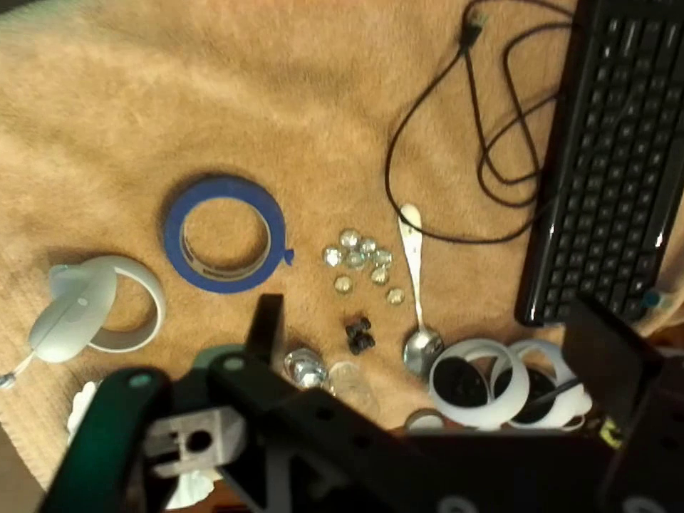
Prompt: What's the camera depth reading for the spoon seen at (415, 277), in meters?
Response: 0.521 meters

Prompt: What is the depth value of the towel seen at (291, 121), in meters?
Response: 0.454 meters

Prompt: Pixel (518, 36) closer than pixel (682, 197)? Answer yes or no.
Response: Yes

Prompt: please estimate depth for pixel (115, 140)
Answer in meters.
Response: 0.445 meters

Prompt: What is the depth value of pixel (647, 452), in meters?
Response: 0.083 meters

